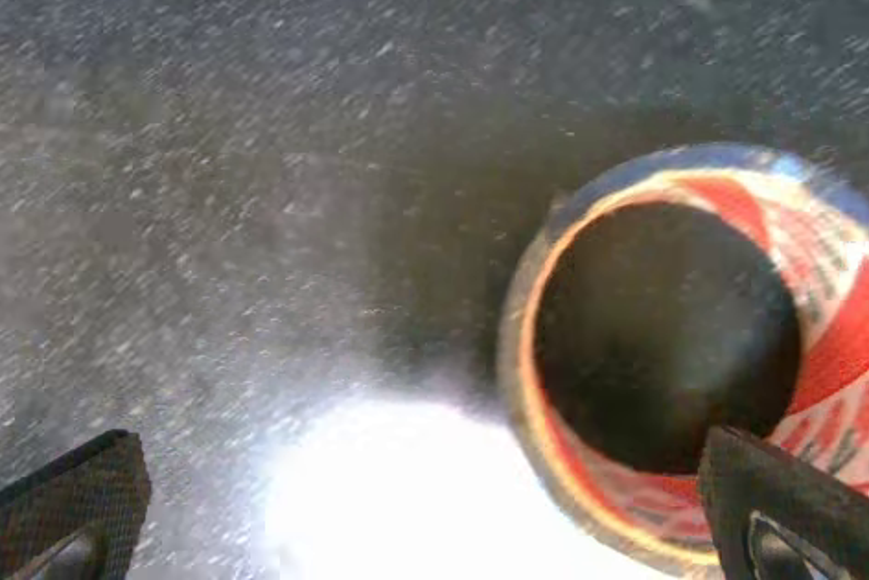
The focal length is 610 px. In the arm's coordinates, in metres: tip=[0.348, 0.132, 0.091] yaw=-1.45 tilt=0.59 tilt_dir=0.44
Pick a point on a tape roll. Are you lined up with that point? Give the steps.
Tape roll: at (855, 345)
Going straight down, the gripper lands at: (485, 371)
Offset right in the picture ≈ 0.087 m
Offset up in the picture ≈ 0.015 m
Picture right, in the arm's axes = (cos(yaw), sin(yaw)) = (cos(-1.45), sin(-1.45)) = (0.121, -0.993)
Picture up, in the arm's axes = (-sin(yaw), cos(yaw)) = (0.993, 0.121)
Move = offset right · picture right + offset up · picture up = 0.087 · (0.121, -0.993) + 0.015 · (0.993, 0.121) = (0.025, -0.085) m
Target = tip + move = (0.348, 0.132) + (0.025, -0.085) = (0.373, 0.047) m
Length of the move = √(0.025² + (-0.085)²) = 0.089 m
Lined up (within 0.02 m)? 0.089 ≥ 0.02, so no
